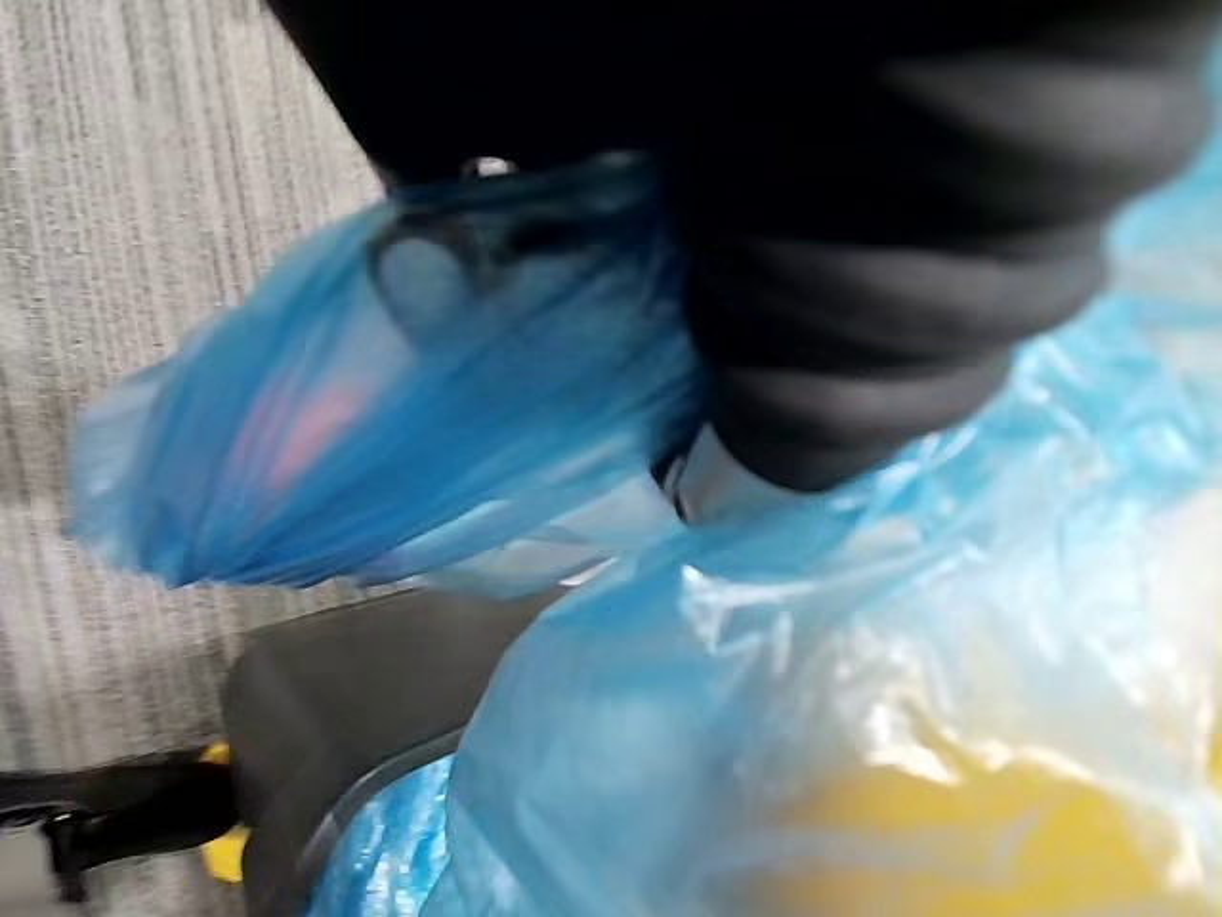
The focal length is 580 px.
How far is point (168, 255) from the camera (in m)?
0.46
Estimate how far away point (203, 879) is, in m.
0.47
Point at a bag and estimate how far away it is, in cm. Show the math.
Location: (461, 373)
Edges: (348, 220), (406, 577)
Span in pixels = sqrt((406 - 348)^2 + (577 - 220)^2) = 362 px
True span: about 5.3 cm
Distance = focal length * true span / span in pixels = 580 * 5.3 / 362 = 8.5 cm
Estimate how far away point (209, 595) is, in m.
0.48
